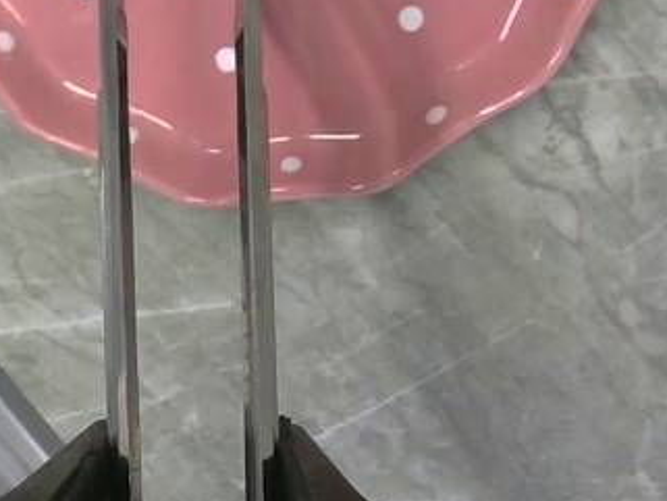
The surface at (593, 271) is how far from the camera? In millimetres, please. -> 264
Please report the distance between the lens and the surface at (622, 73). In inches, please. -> 9.5
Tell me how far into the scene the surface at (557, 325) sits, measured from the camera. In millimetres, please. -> 271
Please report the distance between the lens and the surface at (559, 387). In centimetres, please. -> 27.9
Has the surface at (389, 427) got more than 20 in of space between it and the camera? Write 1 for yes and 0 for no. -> 0
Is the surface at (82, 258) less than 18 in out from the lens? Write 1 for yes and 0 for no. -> 1
